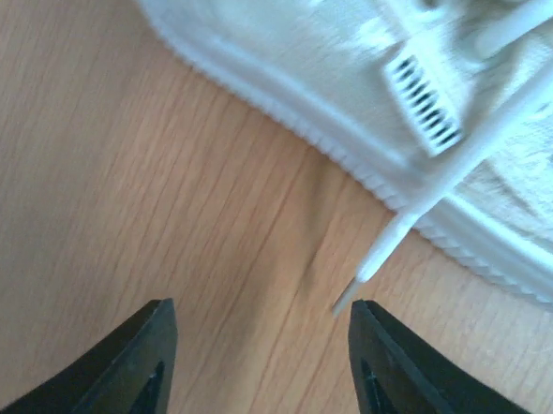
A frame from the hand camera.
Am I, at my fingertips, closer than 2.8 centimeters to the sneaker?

No.

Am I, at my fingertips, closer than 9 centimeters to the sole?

Yes.

